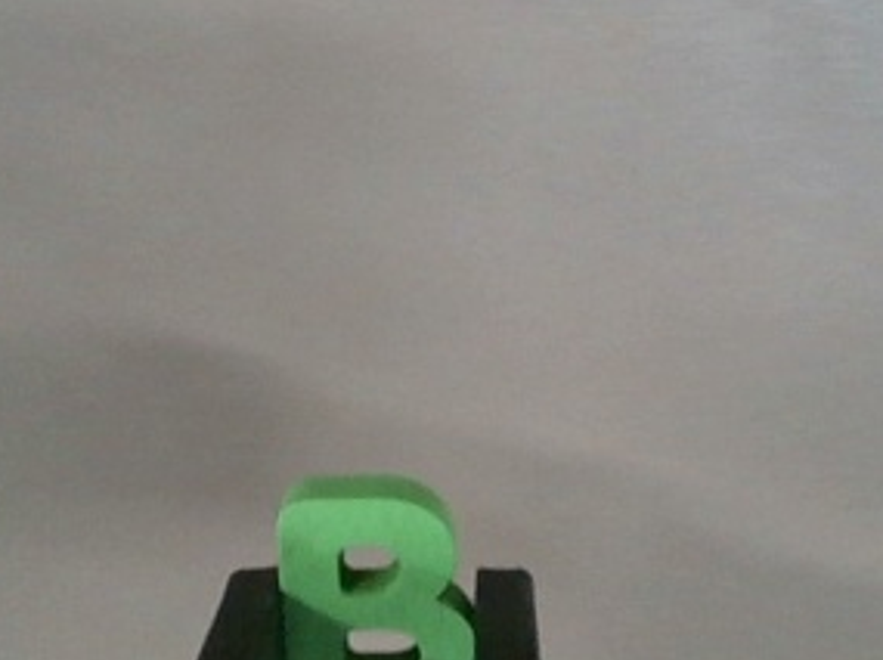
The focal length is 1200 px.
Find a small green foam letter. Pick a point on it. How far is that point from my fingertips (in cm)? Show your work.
Where the fingertips would meet: at (380, 630), depth ≈ 16.4 cm
Small green foam letter: at (379, 615), depth ≈ 14.7 cm
Forward = object depth - fingertip depth = 14.7 - 16.4 = -1.7 cm
Right of the fingertips ≈ 0.1 cm
Down from the fingertips ≈ -0.8 cm
Total distance = √(forward² + right² + down²) = √((-1.7)² + 0.1² + (-0.8)²) = 1.9 cm
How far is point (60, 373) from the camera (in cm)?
22.2
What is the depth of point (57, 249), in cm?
21.9
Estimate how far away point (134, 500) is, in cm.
22.5
